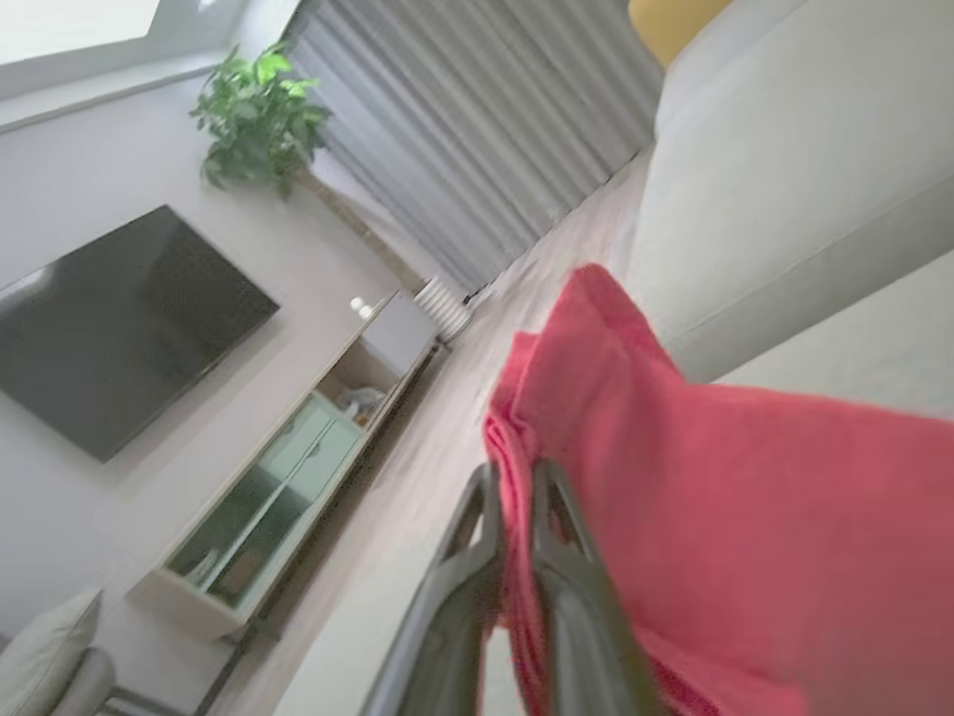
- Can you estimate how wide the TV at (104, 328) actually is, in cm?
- About 73.0 cm.
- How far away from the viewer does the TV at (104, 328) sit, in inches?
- About 83.9 in.
